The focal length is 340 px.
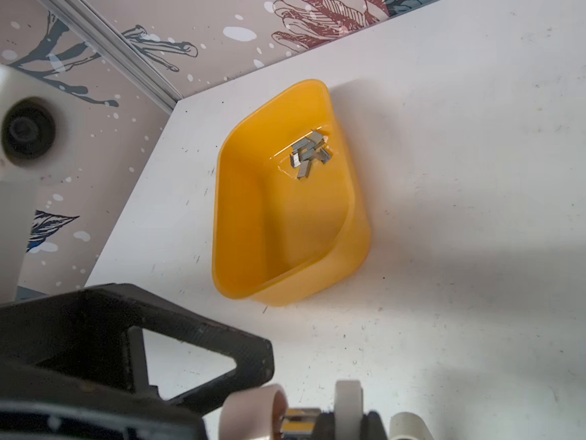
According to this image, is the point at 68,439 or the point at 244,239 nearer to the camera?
the point at 68,439

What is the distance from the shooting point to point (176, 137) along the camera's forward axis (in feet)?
2.406

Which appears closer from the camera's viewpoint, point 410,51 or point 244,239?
point 244,239

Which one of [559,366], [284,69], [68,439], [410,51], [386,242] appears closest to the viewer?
[68,439]

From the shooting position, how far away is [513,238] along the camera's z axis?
0.829 ft

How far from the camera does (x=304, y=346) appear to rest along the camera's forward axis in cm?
32.8

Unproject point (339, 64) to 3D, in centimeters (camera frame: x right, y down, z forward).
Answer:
(7.4, -22.0, 52.1)

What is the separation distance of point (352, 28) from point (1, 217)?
572 millimetres

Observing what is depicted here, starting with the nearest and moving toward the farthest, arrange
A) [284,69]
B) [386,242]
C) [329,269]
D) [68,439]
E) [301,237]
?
[68,439], [329,269], [386,242], [301,237], [284,69]

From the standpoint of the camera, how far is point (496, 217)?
0.882 ft

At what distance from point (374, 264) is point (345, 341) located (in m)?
0.073

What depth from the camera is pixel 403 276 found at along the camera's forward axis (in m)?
0.297

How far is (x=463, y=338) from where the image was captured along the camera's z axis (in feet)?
0.796

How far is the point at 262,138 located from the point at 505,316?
14.05 inches

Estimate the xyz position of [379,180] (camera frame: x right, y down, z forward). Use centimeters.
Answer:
(9.8, -4.0, 36.7)

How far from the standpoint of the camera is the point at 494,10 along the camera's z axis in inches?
14.99

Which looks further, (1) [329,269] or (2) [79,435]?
(1) [329,269]

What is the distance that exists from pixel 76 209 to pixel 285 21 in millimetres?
516

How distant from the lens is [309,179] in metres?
0.431

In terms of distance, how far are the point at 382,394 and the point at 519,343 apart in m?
0.111

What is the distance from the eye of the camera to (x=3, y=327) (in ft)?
0.407

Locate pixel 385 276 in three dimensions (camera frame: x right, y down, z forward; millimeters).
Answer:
(88, 50, 309)

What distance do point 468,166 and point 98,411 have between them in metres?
0.322
